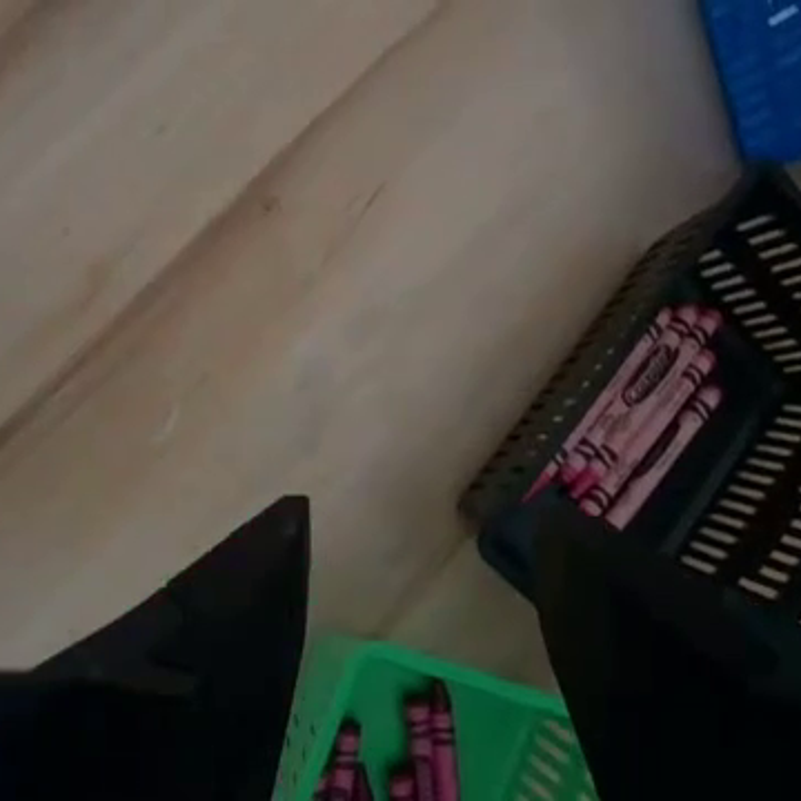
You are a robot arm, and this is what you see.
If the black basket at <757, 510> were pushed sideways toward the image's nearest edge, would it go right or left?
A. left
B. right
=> B. right
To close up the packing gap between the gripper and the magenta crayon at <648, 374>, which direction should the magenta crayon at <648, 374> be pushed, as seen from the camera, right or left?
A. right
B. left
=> B. left
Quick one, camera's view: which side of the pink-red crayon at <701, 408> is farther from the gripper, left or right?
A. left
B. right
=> B. right
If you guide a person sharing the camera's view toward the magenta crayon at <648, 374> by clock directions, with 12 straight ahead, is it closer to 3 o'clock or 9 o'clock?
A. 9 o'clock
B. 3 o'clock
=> B. 3 o'clock
